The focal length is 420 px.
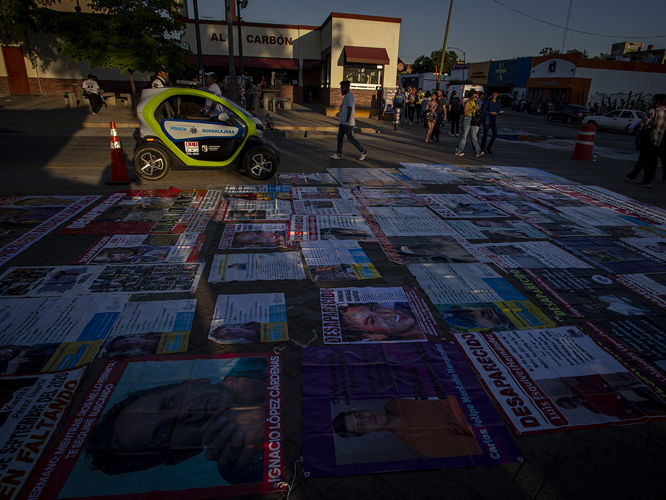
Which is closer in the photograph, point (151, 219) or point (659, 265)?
point (659, 265)

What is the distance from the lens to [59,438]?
7.20 feet

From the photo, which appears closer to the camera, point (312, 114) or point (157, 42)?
point (157, 42)

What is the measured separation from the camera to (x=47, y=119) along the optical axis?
1630 centimetres

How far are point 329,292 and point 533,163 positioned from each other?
9.56m

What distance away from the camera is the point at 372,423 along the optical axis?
231 centimetres

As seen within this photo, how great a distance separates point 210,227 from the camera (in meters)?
5.44

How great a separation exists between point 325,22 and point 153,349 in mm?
28562

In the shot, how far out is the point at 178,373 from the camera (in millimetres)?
2659

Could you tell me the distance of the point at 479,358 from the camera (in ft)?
9.37

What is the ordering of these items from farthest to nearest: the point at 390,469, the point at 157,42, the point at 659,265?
1. the point at 157,42
2. the point at 659,265
3. the point at 390,469

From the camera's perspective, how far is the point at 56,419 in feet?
7.57

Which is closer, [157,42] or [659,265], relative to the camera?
[659,265]

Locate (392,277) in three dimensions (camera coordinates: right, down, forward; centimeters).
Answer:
(61, 28, 414)

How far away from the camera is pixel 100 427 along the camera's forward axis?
2.26 meters

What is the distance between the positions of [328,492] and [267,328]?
57.0 inches

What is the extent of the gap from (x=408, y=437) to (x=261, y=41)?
31470 mm

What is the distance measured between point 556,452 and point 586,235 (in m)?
4.20

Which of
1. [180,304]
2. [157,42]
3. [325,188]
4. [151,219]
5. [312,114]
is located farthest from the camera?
[312,114]

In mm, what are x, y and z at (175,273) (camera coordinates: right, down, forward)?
(-1507, 231, 4100)

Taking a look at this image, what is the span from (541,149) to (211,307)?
45.7ft

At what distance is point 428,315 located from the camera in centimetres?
341

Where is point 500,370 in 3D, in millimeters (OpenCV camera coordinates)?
(1146, 822, 2739)
